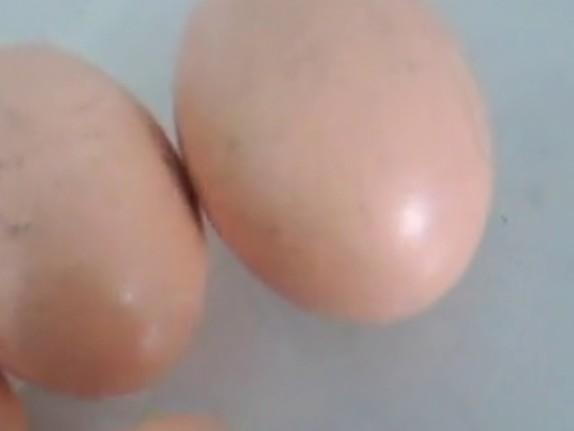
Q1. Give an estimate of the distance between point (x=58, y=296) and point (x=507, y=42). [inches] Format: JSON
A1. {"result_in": 4}

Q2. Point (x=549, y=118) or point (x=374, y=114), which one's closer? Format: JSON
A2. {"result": "point (x=374, y=114)"}

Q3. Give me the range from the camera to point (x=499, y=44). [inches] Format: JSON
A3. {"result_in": 7}

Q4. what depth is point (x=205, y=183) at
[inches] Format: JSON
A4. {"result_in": 5}

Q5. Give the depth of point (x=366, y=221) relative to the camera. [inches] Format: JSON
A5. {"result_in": 5}

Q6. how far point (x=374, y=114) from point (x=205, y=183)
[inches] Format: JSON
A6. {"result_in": 1}

